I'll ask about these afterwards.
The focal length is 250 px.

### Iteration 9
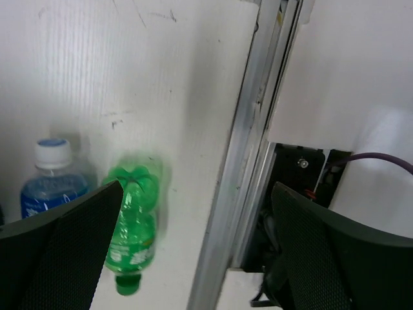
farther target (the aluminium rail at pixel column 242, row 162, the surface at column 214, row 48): The aluminium rail at pixel column 242, row 162.

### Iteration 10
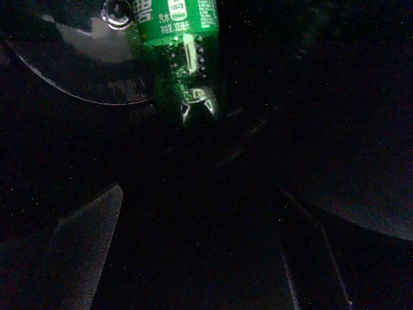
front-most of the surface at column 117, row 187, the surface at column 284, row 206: The surface at column 284, row 206.
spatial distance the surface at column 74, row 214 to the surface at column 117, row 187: 4.8cm.

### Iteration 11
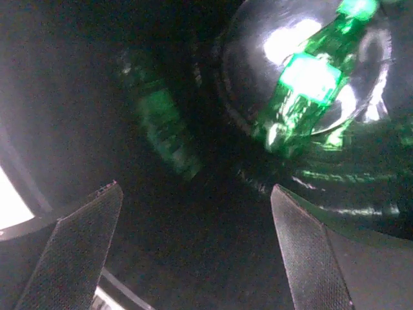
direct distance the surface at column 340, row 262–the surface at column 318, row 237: 1.5cm.
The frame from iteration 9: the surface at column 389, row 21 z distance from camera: 27.9cm.
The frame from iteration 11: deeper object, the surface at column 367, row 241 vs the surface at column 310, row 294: The surface at column 310, row 294.

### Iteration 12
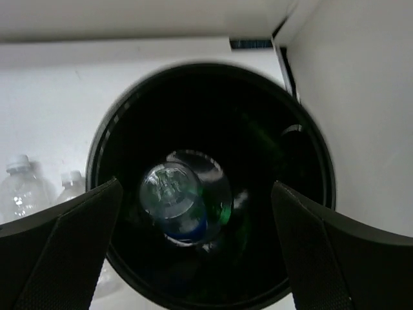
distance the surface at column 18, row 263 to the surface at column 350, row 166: 57.4cm.
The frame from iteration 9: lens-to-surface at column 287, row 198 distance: 11.9cm.
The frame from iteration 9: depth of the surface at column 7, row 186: 28.1cm.
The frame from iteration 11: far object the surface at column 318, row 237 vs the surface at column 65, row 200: The surface at column 65, row 200.
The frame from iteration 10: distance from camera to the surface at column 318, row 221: 8.8cm.
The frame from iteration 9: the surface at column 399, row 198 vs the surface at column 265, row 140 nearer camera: The surface at column 265, row 140.
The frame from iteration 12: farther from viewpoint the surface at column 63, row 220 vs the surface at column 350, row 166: The surface at column 350, row 166.
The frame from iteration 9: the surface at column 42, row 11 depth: 22.9cm.
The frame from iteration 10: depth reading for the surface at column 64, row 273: 9.1cm.
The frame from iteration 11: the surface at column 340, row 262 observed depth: 7.1cm.
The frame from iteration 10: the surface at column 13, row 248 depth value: 6.7cm.
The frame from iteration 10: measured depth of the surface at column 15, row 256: 6.8cm.
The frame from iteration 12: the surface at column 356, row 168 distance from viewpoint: 50.9cm.
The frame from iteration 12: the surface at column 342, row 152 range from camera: 53.9cm.
